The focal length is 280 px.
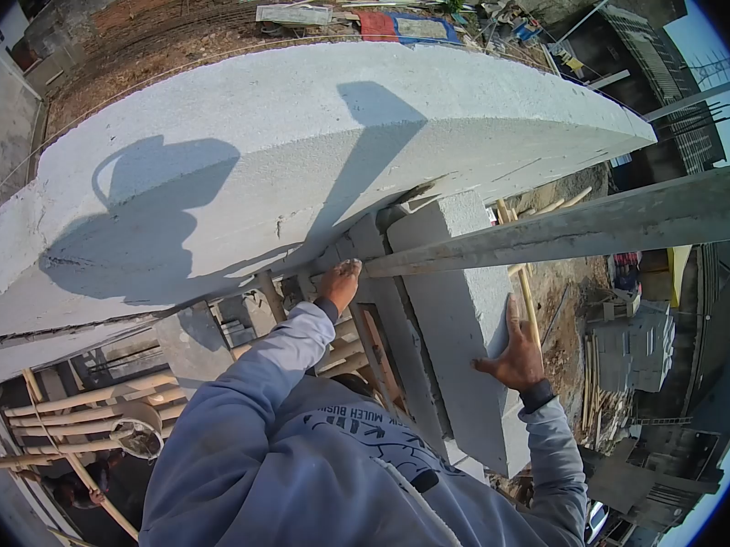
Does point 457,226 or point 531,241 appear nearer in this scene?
point 531,241

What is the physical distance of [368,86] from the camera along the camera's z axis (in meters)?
0.190

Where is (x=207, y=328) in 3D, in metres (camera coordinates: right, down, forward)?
(-0.630, 0.223, 0.990)

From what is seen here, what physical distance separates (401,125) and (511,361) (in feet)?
1.179

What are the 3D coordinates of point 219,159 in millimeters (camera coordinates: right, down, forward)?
(-94, -75, 156)

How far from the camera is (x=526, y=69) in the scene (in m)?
0.261

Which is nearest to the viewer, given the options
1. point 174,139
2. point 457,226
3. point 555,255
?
point 174,139

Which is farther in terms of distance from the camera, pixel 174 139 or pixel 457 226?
pixel 457 226

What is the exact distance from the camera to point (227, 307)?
2.410 metres

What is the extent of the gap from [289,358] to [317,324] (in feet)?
0.222

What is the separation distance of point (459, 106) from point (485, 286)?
0.285m

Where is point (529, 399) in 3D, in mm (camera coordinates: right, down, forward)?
(245, 187, 336)

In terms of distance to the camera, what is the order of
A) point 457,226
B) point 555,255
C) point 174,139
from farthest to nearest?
point 457,226, point 555,255, point 174,139

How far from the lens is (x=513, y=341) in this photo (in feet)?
1.291

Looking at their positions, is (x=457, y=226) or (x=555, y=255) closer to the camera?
(x=555, y=255)

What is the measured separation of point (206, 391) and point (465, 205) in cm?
44.2

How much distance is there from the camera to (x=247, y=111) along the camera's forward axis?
0.162 meters

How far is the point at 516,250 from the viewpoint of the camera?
225 mm

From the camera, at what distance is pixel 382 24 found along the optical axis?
113.61 inches

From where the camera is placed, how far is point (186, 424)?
0.205 metres

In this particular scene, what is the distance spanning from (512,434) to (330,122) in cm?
56.5

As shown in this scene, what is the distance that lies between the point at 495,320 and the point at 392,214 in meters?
0.316

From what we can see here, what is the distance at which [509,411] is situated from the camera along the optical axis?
1.369 ft
